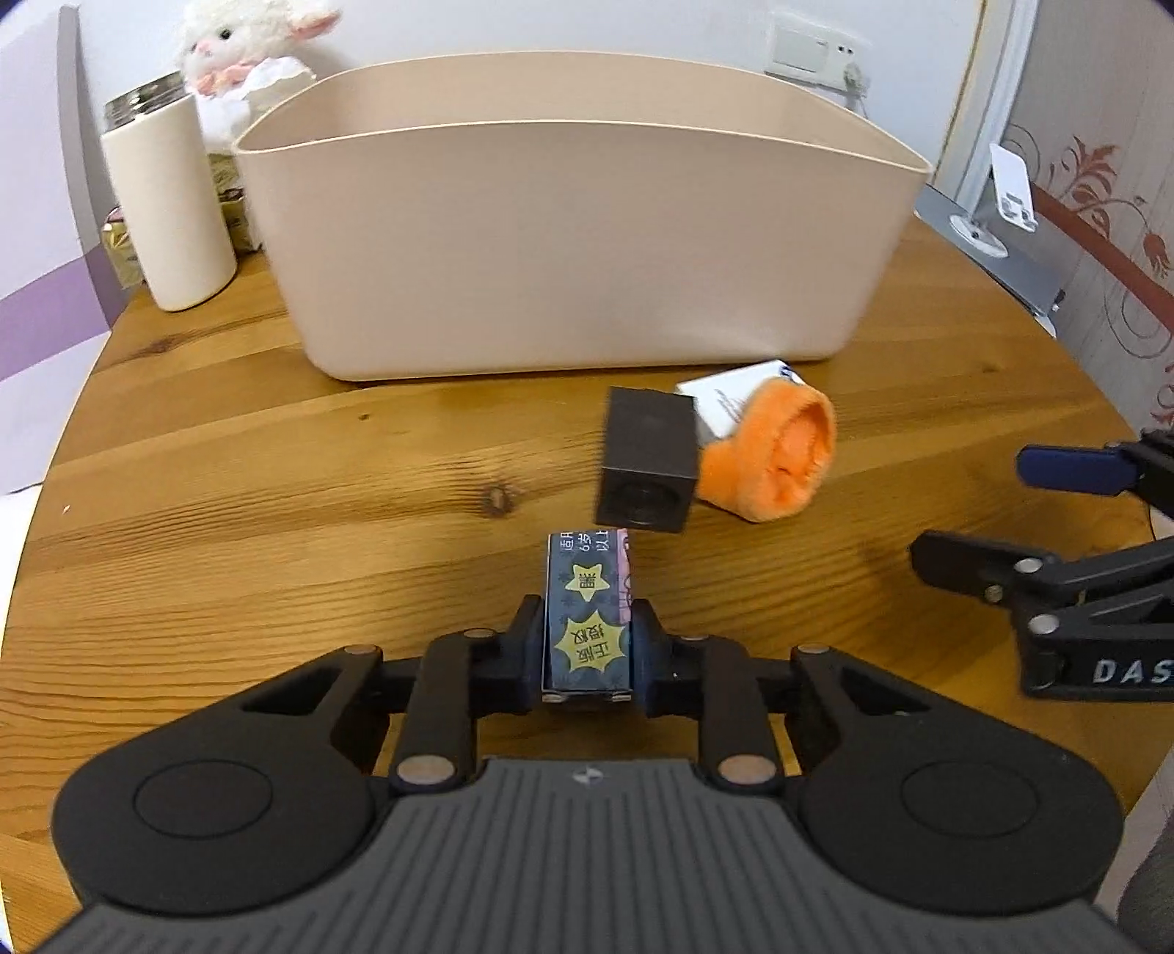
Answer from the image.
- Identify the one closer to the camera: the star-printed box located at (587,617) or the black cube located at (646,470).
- The star-printed box.
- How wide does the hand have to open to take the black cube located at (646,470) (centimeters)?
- Roughly 3.1 centimeters.
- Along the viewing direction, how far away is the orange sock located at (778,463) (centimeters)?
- Roughly 19.4 centimeters.
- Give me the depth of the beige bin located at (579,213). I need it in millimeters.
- Roughly 170 millimeters.
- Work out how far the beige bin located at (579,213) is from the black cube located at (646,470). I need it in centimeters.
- Roughly 8.9 centimeters.
